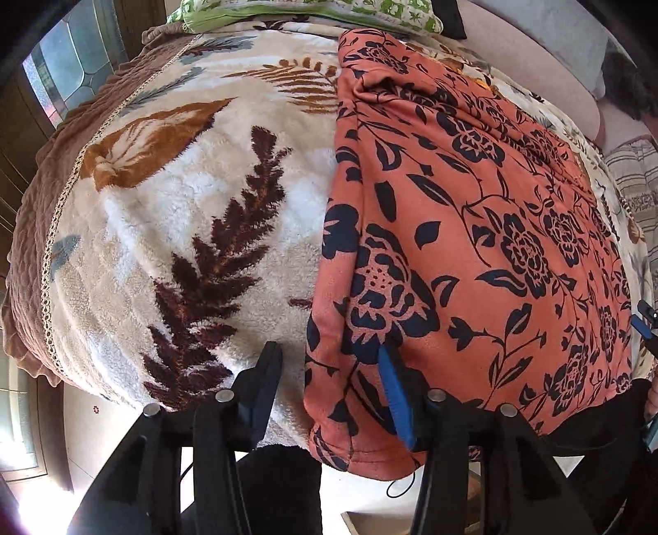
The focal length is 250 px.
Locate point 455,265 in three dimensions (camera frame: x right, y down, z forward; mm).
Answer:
(75, -10, 134)

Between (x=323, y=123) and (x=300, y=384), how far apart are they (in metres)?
0.180

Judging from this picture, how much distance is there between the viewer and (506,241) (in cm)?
14.9

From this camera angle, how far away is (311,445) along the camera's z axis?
11.1 cm

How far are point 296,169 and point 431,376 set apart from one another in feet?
0.448

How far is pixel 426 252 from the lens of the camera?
13.5 cm

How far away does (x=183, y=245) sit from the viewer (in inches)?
4.91

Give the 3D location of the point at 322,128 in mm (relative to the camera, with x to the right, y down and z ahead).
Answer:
(-4, -115, 163)

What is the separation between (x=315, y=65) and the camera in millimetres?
213

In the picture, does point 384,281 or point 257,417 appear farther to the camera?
point 384,281

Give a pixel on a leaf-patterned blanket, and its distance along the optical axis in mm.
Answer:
[185, 205], 132 mm

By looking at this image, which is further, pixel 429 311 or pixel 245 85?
pixel 245 85

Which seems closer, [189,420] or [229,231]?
[189,420]

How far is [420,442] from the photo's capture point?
0.207ft

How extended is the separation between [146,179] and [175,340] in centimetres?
11.5

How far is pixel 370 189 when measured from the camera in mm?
130

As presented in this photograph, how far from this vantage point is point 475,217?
14.6 cm

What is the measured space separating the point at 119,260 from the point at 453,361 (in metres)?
0.203
